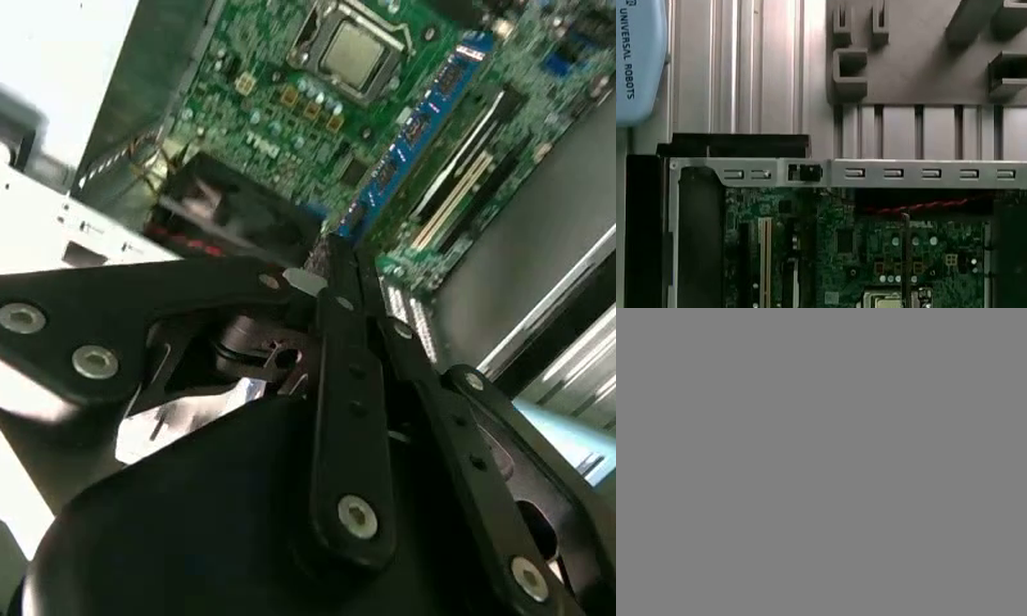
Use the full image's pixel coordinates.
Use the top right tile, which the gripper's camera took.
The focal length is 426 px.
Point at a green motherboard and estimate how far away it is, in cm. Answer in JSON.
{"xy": [839, 254], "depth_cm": 39.9}
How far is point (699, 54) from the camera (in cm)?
40.9
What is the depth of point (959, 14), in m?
0.363
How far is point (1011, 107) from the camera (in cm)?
42.2
